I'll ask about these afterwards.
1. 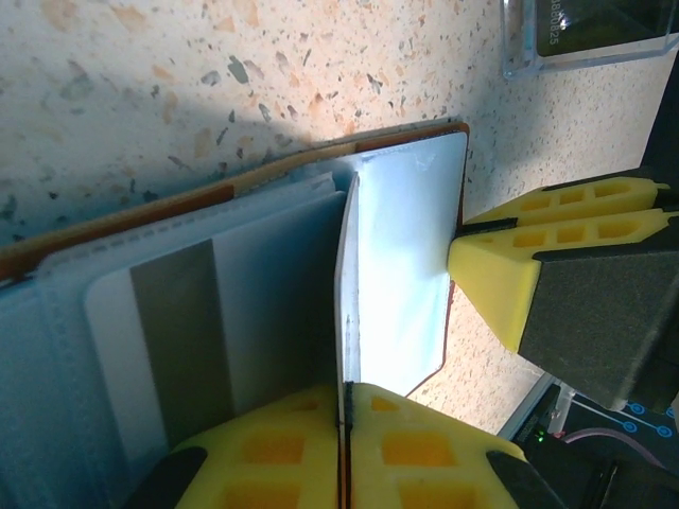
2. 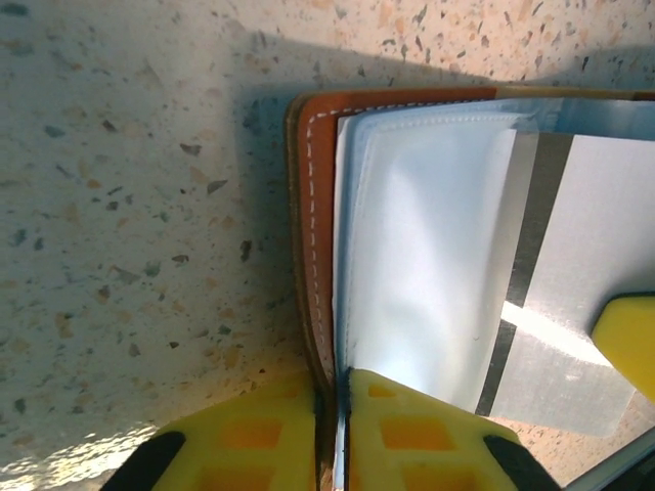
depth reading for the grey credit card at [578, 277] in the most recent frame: 102 millimeters
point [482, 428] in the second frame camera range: 64 millimeters
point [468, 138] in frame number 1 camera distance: 147 millimeters
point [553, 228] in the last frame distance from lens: 98 millimeters
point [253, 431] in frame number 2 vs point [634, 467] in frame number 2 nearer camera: point [253, 431] in frame number 2
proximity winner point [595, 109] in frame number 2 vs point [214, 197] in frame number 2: point [214, 197] in frame number 2
